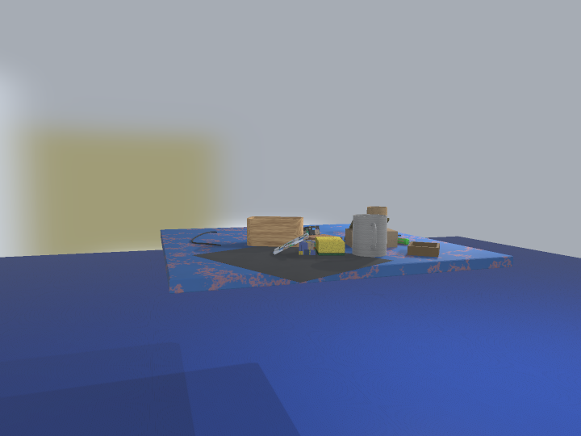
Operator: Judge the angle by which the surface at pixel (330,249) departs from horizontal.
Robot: 89 degrees
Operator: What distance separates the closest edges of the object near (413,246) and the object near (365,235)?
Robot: 0.056 meters
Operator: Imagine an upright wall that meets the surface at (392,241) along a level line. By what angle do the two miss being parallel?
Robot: 0 degrees
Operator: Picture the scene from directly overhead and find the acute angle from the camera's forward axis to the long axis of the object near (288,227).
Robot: 84 degrees
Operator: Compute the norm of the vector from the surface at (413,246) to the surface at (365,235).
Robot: 0.140 meters
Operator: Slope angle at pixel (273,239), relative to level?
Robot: 90 degrees
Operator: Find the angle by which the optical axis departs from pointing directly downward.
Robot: 85 degrees
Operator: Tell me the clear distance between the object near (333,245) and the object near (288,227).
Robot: 0.058 meters
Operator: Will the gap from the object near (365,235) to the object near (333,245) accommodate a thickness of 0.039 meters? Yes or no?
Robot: no
